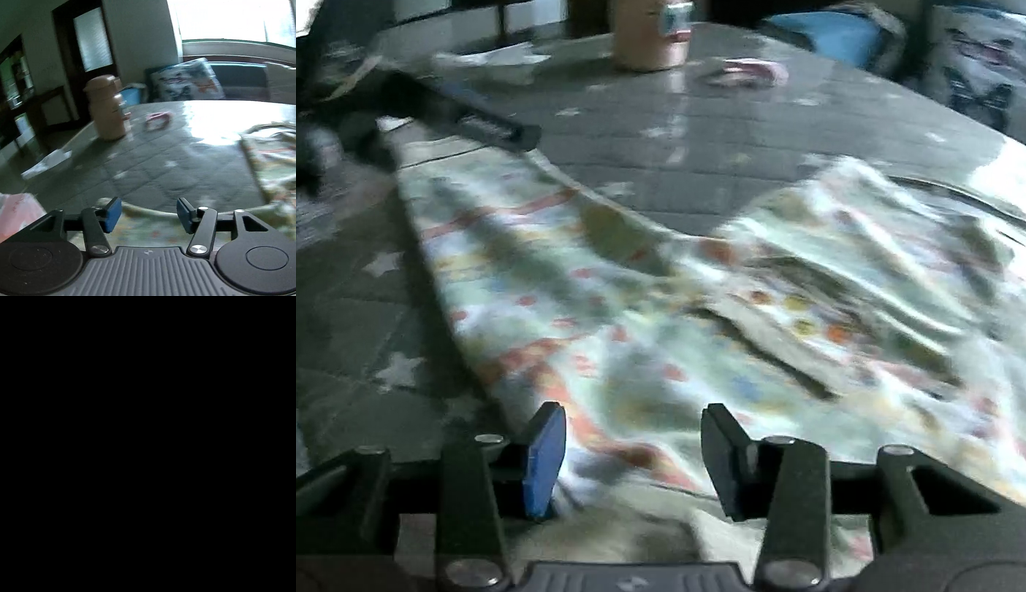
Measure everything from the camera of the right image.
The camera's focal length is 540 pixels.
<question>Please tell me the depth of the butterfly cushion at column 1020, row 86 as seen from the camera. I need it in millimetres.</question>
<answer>Its depth is about 1268 millimetres.</answer>
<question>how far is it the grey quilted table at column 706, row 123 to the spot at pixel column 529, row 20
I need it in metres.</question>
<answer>Just about 3.948 metres.</answer>
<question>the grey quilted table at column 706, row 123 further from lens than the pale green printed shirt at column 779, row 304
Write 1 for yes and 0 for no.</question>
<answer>1</answer>
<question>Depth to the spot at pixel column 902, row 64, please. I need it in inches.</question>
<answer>Depth: 63.0 inches.</answer>
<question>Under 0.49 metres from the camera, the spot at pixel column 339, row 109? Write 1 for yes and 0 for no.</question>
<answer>1</answer>
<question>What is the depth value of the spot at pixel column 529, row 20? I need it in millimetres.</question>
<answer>Approximately 3726 millimetres.</answer>
